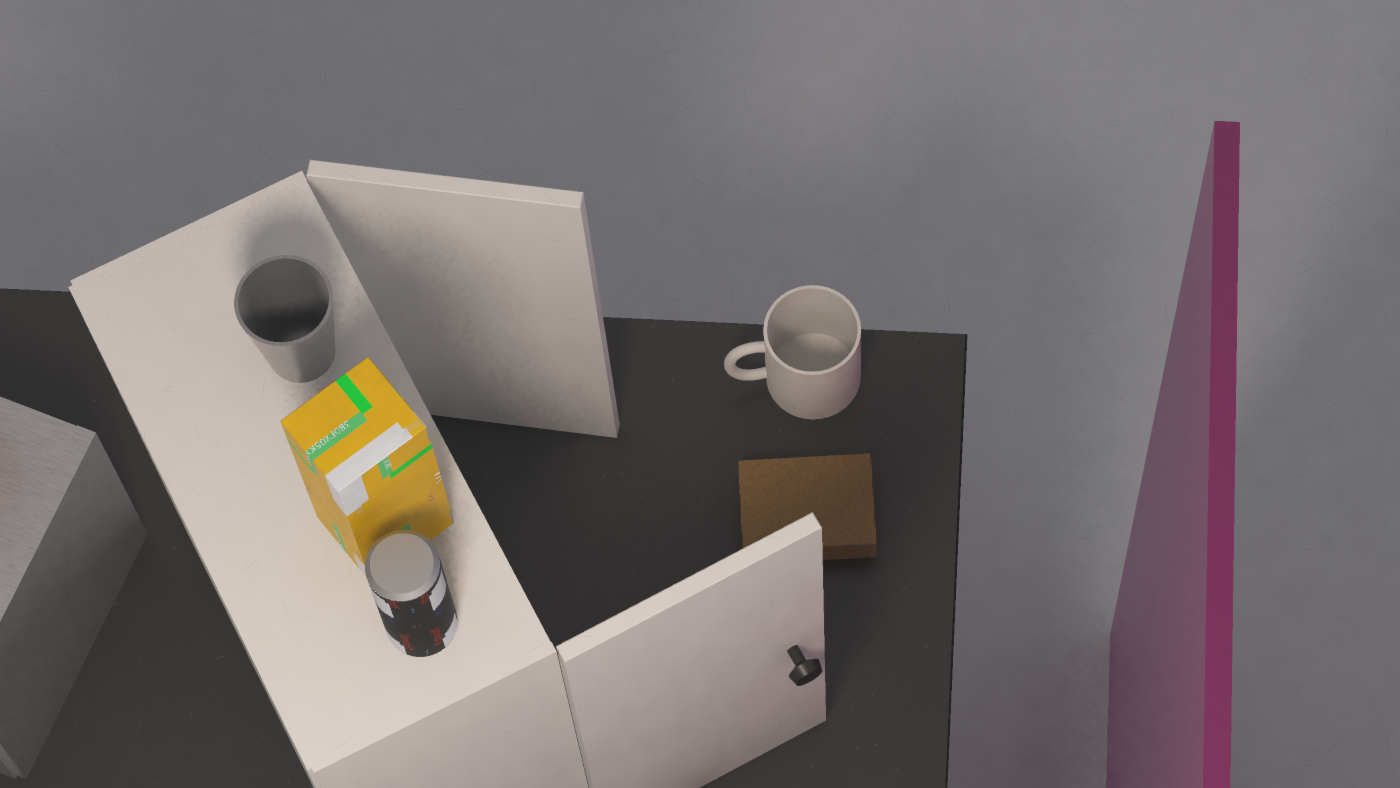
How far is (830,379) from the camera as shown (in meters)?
3.209

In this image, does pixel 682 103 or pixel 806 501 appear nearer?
pixel 806 501

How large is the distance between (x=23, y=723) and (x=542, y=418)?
0.522 meters

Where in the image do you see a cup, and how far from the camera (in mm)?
(289,316), 2797 mm

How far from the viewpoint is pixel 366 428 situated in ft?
8.425

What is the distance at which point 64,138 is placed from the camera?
14.330 ft

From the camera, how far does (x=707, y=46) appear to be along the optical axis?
438.1 centimetres

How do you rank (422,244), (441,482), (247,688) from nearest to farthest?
(441,482) < (422,244) < (247,688)

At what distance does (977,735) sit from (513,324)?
115.8cm

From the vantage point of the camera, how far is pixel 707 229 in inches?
168.96

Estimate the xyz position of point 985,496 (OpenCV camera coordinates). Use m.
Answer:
(0.320, 0.115, 4.154)

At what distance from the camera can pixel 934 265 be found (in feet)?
13.988

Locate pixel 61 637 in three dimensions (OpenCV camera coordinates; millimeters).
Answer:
(-542, 207, 3146)

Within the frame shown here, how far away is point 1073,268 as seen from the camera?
425.5cm

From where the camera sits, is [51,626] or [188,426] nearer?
[188,426]

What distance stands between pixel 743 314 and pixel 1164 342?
48.1 centimetres

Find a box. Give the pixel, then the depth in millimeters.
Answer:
[367, 462], 2558 millimeters

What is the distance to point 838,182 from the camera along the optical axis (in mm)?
4308

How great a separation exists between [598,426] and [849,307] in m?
0.247
